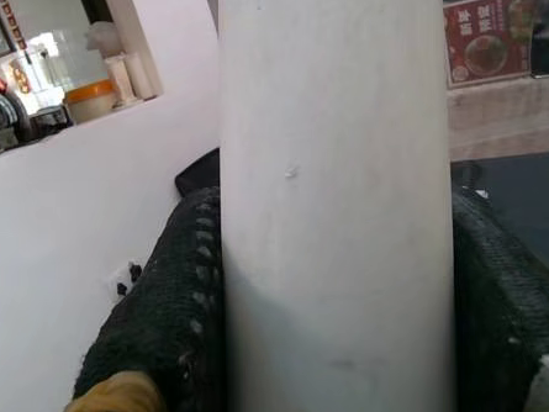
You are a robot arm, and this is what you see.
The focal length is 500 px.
* **pixel 502,25 vs pixel 225,249 closest:** pixel 225,249
* **pixel 373,387 z distance from camera (millimeters):** 65
* **measured distance pixel 502,25 to pixel 423,186 (millimeters):** 1105
* **distance from pixel 225,249 to pixel 350,249 (millimeters):** 20
* **pixel 392,227 observed depth (millimeters):** 63
* **estimated 3D distance, pixel 373,387 to pixel 416,332 (millimeters):** 9
* **depth at pixel 416,332 (millimeters):** 65
* **sensor-to-pixel 423,186 distance (millimeters):** 65
